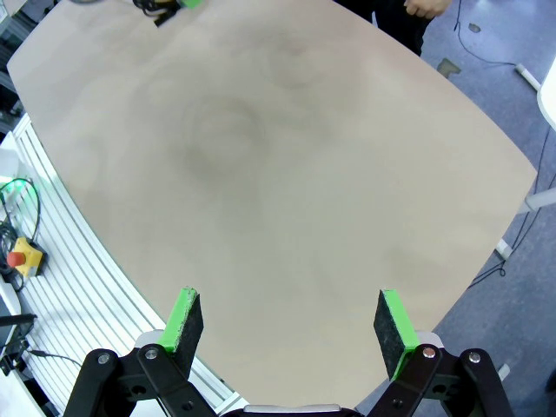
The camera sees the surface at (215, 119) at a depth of 481 millimetres.
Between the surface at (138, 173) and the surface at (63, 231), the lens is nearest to the surface at (138, 173).
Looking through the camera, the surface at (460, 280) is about 407 millimetres away.
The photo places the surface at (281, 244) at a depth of 443 millimetres.
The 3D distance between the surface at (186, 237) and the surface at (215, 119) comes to 192 millimetres.
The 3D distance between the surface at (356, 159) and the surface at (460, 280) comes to 240 millimetres.
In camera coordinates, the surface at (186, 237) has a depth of 460 millimetres.
